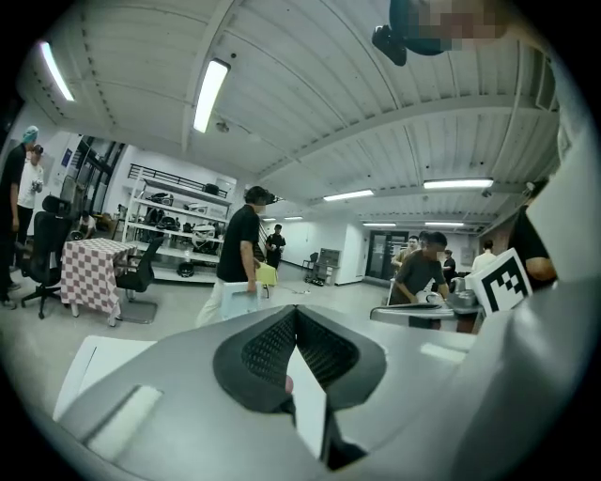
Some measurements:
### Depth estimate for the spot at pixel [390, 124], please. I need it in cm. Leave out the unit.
128

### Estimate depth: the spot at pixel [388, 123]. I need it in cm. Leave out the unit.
127

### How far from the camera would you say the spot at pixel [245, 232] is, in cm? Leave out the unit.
108

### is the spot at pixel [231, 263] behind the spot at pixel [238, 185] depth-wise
no

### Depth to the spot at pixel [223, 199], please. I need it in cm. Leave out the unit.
269

